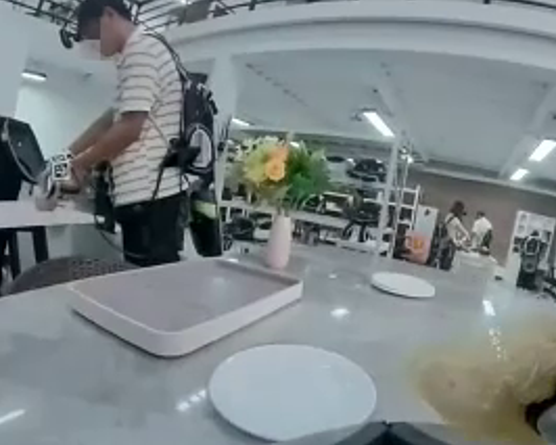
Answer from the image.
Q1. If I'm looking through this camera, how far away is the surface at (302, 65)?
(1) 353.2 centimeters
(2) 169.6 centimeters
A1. 1

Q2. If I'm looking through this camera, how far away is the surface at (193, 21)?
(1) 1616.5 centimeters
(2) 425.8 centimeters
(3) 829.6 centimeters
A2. 2

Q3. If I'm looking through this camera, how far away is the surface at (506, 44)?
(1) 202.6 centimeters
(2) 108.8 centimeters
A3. 1

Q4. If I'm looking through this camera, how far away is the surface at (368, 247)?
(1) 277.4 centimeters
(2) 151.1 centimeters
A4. 1

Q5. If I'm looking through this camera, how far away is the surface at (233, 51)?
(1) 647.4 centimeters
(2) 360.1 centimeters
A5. 2

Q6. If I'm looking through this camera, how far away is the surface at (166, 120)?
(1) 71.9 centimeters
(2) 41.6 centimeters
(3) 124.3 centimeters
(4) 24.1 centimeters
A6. 3

